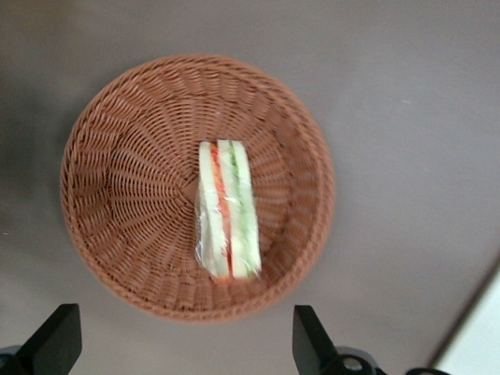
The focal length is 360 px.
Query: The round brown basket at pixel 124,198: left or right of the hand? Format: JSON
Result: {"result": "left"}
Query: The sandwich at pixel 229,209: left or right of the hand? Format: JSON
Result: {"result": "right"}
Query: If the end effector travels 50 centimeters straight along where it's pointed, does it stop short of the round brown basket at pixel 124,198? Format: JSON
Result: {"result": false}
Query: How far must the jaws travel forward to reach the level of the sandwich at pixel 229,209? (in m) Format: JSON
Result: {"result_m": 0.19}
